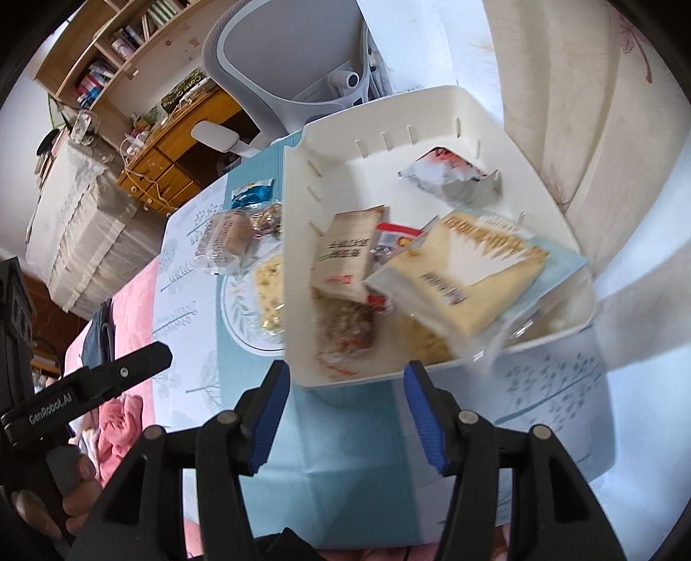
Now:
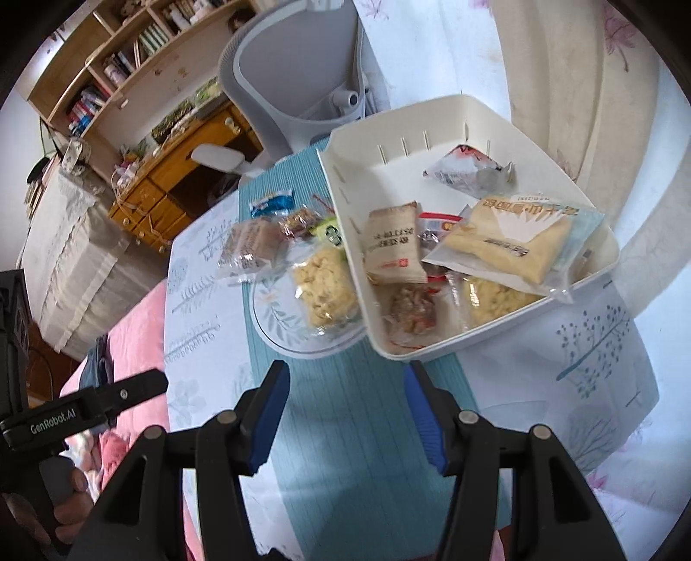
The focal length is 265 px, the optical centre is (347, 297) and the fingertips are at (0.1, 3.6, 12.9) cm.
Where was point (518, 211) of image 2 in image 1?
[478, 239]
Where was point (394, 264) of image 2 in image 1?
[338, 280]
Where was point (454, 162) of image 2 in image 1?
[425, 168]
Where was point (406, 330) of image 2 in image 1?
[336, 350]
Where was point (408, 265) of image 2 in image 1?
[351, 282]
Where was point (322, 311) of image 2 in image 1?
[271, 315]
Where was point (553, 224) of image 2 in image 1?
[509, 267]
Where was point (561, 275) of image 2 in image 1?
[500, 331]
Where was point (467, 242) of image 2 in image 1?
[406, 272]
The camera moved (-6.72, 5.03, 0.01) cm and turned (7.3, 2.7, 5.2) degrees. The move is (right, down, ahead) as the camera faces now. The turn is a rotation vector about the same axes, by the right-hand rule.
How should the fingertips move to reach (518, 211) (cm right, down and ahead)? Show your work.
Same point in image 1: (478, 239)
Lens distortion: too large to triangulate
Depth ≈ 20.4 cm
Right of the camera ≈ 16.2 cm
Down from the camera ≈ -8.2 cm
Offset = (right, down, depth) − fingertips = (16.2, -8.2, 20.4) − (0.1, 3.6, 12.9) = (16.1, -11.8, 7.5) cm
If I closed now, would that point be between the fingertips? no
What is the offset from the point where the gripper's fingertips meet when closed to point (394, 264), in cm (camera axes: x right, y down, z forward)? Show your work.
Same point in image 1: (338, 280)
Lens distortion: small
Corrected for the turn = (338, 280) rotated by (-7.3, -2.7, -5.2) degrees = (325, 315)
Parallax in x = 325 − 394 = -69 px
Pixels from centre = 325 − 347 = -22 px
Depth = (focal length × move right − pixels from centre × move ahead) / parallax = (265 × (-6.72) − (-22) × 0.01) / (-69) = (-1780.8 − (-0.22)) / (-69) = -1780.58 / (-69) = 25.8 cm
Right of the camera ≈ 4.7 cm
Down from the camera ≈ -3.3 cm
Offset = (right, down, depth) − fingertips = (4.7, -3.3, 25.8) − (0.1, 3.6, 12.9) = (4.6, -6.9, 12.9) cm
If I closed now, would that point be between the fingertips? no
